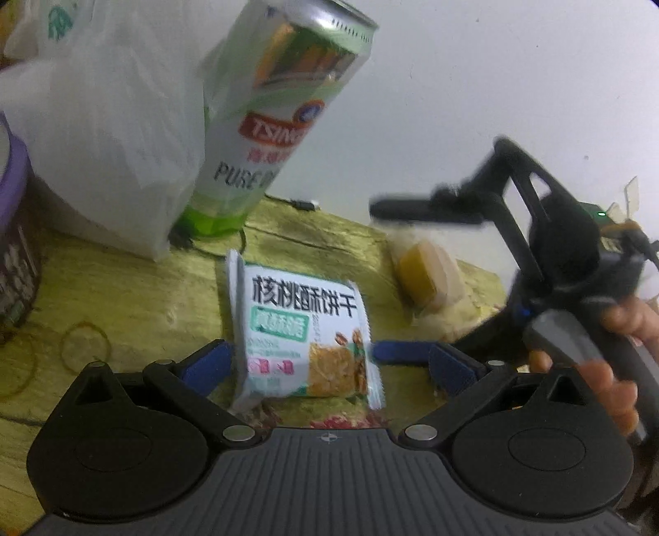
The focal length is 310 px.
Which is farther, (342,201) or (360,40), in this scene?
(342,201)

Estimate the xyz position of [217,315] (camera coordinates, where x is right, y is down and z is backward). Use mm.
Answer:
(-71, 28, -184)

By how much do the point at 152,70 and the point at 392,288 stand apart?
0.270 metres

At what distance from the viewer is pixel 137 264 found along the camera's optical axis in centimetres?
16.5

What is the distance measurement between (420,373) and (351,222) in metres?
0.166

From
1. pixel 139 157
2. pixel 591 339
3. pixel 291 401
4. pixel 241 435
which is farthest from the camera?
pixel 291 401

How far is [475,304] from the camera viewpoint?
0.402 metres

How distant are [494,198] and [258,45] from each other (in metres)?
0.125

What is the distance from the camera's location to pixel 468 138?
0.789 ft

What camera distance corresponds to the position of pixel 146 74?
0.249 ft

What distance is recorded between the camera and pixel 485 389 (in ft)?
0.252

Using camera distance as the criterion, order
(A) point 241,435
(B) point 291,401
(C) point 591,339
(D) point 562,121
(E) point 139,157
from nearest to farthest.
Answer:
(A) point 241,435
(E) point 139,157
(C) point 591,339
(B) point 291,401
(D) point 562,121

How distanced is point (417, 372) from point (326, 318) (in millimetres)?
127

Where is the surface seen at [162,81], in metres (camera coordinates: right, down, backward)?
(-0.062, -0.069, -0.085)

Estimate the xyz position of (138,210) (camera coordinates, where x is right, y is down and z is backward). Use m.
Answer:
(-0.084, -0.026, -0.114)

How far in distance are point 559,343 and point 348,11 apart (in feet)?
0.628

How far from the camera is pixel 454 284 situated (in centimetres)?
29.5

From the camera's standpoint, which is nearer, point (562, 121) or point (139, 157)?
point (139, 157)

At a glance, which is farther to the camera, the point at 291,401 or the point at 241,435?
the point at 291,401

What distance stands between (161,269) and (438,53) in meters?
0.237

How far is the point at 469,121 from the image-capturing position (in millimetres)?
224

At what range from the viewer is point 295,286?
0.605ft

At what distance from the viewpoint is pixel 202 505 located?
0.038 metres
